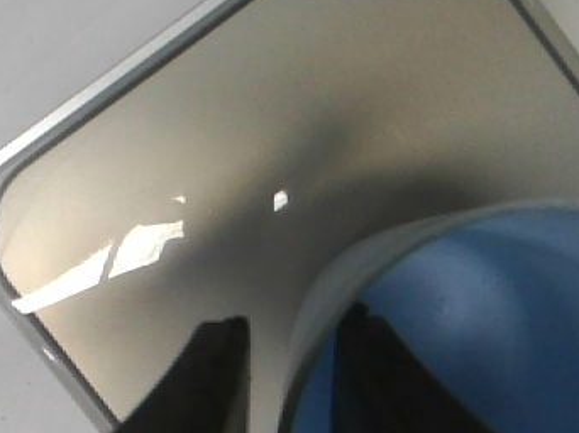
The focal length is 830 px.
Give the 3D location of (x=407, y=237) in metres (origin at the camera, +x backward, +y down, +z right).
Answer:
(-0.163, 0.004, 0.023)

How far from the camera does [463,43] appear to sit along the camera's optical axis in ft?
0.623

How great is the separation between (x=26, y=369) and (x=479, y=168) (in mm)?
128

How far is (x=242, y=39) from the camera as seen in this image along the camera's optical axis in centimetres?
18.5

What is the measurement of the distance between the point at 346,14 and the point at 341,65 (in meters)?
0.012

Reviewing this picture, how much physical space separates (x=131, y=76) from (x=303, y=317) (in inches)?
2.59

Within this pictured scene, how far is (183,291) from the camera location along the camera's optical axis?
0.190m

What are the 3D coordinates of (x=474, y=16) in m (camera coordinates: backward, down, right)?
(-0.190, -0.046, 0.043)

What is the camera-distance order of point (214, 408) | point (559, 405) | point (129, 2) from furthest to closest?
point (129, 2), point (559, 405), point (214, 408)

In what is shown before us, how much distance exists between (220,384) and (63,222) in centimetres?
9.8

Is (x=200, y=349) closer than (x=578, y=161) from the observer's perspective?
Yes

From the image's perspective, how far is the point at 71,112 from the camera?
0.186m

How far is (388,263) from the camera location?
154 mm

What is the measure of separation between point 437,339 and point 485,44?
0.070m

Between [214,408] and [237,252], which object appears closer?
[214,408]

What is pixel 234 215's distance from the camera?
0.620 feet

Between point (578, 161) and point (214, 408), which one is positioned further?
point (578, 161)

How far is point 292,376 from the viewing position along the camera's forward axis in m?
0.113

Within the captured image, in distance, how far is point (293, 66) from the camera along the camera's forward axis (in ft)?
0.614

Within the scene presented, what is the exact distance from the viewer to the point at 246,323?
0.123 meters

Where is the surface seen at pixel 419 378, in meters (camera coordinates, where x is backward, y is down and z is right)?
(-0.104, 0.020, 0.016)

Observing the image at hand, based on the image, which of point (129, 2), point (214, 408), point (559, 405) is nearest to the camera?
point (214, 408)
